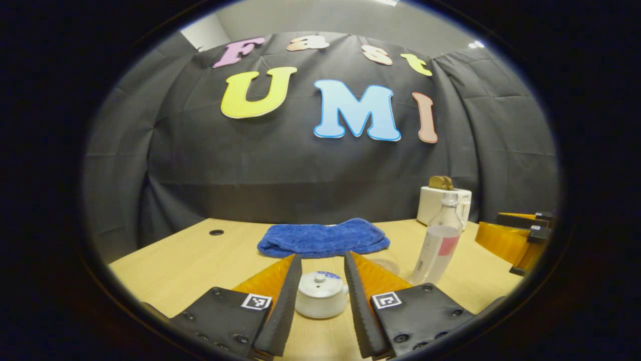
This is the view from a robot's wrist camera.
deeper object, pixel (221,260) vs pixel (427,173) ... Pixel (427,173)
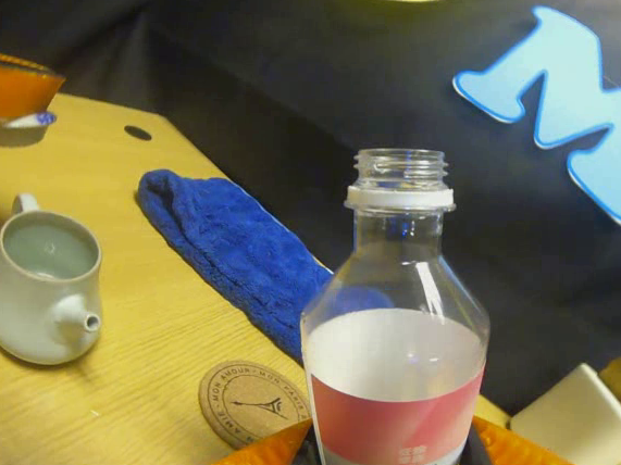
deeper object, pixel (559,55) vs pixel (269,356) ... Pixel (559,55)
